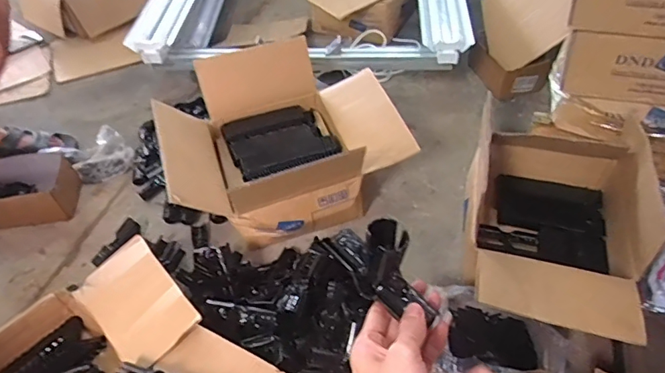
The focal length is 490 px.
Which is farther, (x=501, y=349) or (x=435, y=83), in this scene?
(x=435, y=83)

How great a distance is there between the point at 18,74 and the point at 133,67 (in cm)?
33.9

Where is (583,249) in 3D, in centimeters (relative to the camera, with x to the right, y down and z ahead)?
(51.4, 13.0, 98.4)

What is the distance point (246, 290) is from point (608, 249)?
733 mm

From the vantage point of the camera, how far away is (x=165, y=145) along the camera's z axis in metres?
0.971

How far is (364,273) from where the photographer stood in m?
0.448

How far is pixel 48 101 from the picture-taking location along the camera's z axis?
1.402 meters

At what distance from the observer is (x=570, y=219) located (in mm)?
1028

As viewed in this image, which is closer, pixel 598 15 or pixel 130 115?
pixel 598 15

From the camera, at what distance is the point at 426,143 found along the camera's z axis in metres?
1.233

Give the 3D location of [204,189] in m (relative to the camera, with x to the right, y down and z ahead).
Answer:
(-0.251, 0.007, 0.972)

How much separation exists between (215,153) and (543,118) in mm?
721

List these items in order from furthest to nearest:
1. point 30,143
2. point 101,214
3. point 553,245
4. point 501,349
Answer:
point 30,143, point 101,214, point 553,245, point 501,349

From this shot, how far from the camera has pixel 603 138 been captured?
0.978 meters

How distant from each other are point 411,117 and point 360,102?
0.203 metres

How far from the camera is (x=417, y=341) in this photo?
380mm

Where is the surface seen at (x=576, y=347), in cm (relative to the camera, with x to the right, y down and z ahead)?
(44.8, 29.5, 87.6)

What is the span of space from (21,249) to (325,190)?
0.681m

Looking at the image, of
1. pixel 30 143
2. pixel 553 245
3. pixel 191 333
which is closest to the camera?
pixel 191 333

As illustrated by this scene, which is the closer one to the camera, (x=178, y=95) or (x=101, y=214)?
(x=101, y=214)

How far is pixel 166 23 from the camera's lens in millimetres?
1295

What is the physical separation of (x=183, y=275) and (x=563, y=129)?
0.832 metres

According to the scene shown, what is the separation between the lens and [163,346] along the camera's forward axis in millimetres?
762
